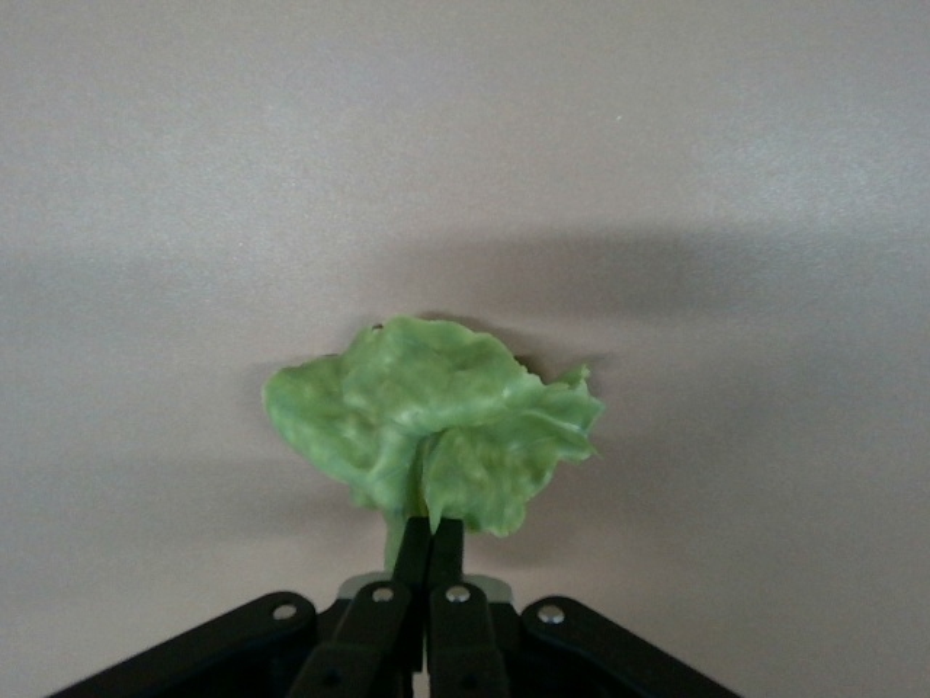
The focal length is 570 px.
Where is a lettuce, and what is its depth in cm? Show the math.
Pixel: (433, 425)
Opposite edges: (392, 319), (495, 534)
Size in pixels = sqrt((495 - 392)^2 + (534 - 319)^2) = 238 px
True size ≈ 7.2 cm
Depth = focal length * true size / size in pixels = 570 * 7.2 / 238 = 17.2 cm
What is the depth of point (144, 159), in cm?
19.2
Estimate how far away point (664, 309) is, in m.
0.205
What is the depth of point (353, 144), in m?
0.192
